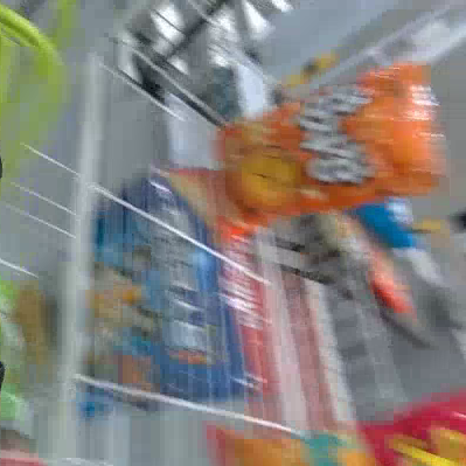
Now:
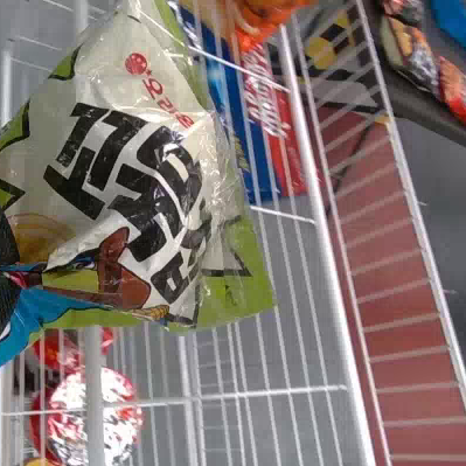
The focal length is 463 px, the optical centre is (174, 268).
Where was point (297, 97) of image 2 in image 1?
[272, 290]
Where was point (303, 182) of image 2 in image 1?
[273, 379]
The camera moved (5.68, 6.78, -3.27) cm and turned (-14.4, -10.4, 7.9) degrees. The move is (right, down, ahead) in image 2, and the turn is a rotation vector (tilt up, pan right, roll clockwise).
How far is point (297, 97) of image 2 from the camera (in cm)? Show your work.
Same point in image 1: (272, 290)
Lens distortion: small
Corrected for the turn = (272, 290) rotated by (14.4, 10.4, -7.9) degrees = (362, 149)
Disparity in x = 362 − 297 = 65 px
Pixels from centre = 362 − 174 = 188 px
Depth = (focal length × move right − pixels from centre × move ahead) / disparity = (463 × 5.68 − 188 × (-3.27)) / 65 = (2629.84 − (-614.76)) / 65 = 3244.6 / 65 = 49.9 cm
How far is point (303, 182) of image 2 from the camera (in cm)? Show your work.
Same point in image 1: (273, 379)
Lens distortion: small
Corrected for the turn = (273, 379) rotated by (14.4, 10.4, -7.9) degrees = (369, 243)
Disparity in x = 369 − 303 = 66 px
Pixels from centre = 369 − 174 = 195 px
Depth = (focal length × move right − pixels from centre × move ahead) / disparity = (463 × 5.68 − 195 × (-3.27)) / 66 = (2629.84 − (-637.65)) / 66 = 3267.49 / 66 = 49.5 cm
